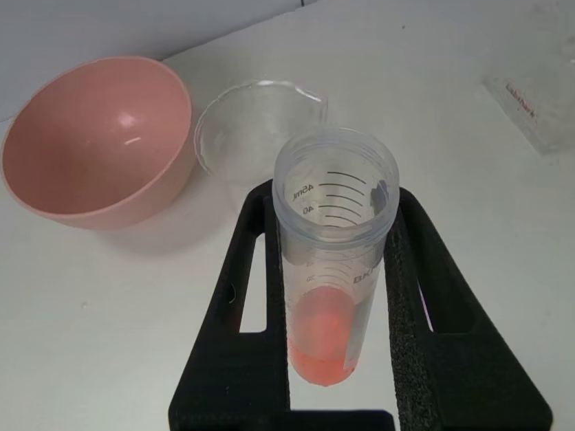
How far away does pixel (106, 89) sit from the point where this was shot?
383 millimetres.
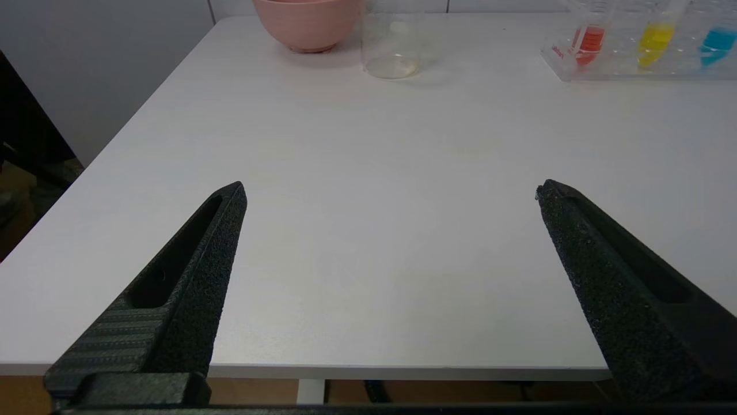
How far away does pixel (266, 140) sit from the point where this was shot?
369 millimetres.
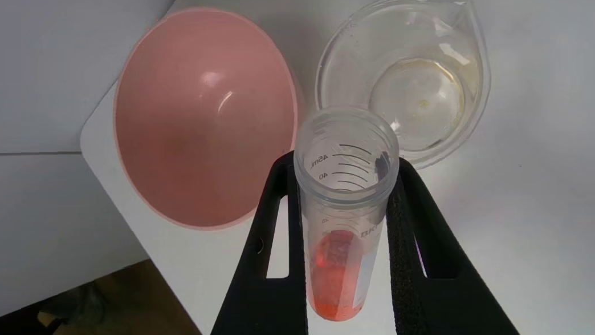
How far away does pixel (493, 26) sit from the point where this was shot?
248 millimetres.
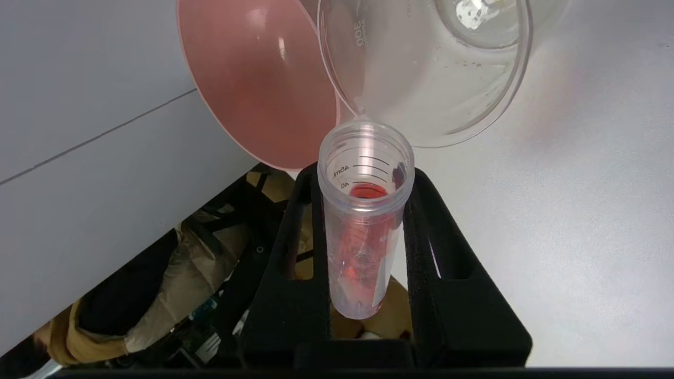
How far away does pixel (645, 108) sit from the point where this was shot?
175 millimetres.
